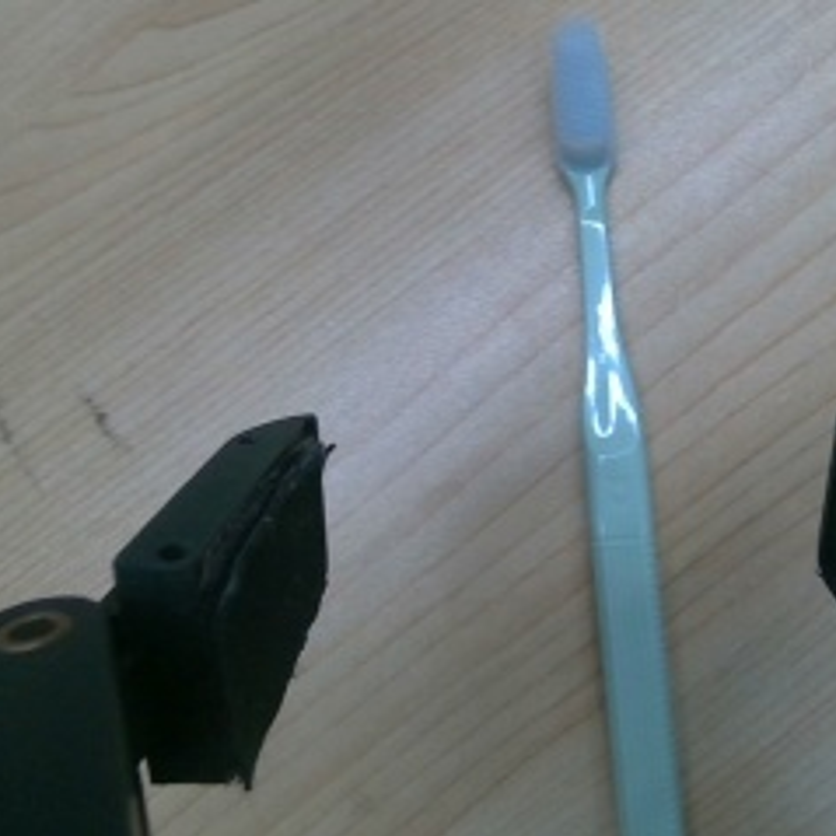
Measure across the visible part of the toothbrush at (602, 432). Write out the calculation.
True size ~ 1.2 cm
Endpoints: (581, 435), (640, 428)
Apparent size = sqrt((640 - 581)**2 + (435 - 428)**2) = 59 px
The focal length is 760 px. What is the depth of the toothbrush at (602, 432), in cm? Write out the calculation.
Distance = focal length * true size / apparent size = 760 * 1.2 / 59 = 15.5 cm
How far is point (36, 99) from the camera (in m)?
0.174
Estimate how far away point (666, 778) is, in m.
0.152
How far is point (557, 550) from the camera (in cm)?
15.9
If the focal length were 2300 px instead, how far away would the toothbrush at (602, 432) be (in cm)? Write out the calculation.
Distance = focal length * true size / apparent size = 2300 * 1.2 / 59 = 46.8 cm
